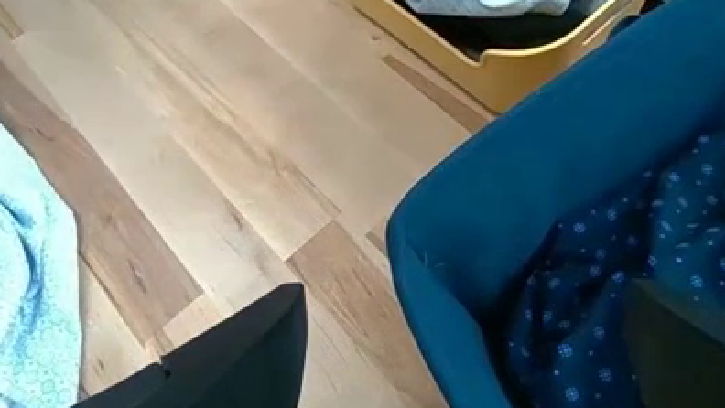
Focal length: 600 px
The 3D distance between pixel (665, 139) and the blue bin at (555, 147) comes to 3 inches.
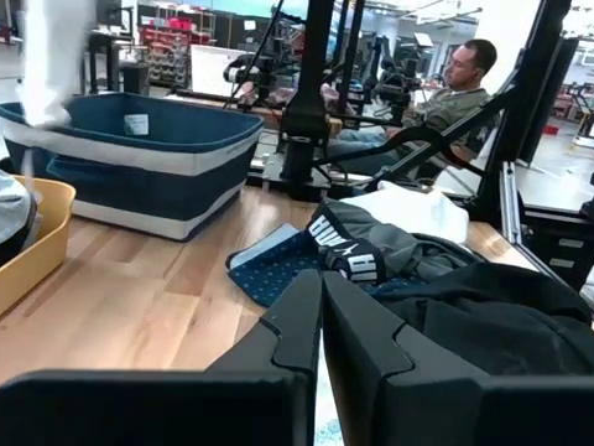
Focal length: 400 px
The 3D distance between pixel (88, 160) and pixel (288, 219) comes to 12 inches.
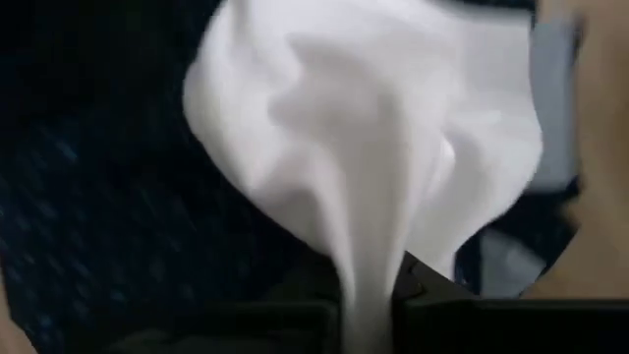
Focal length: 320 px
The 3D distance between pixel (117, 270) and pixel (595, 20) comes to 12 inches.
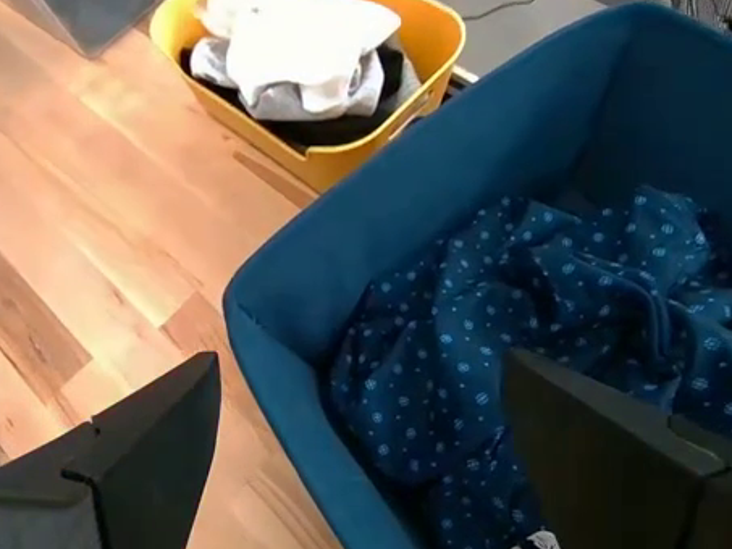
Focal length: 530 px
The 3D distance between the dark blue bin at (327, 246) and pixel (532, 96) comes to 6 inches.
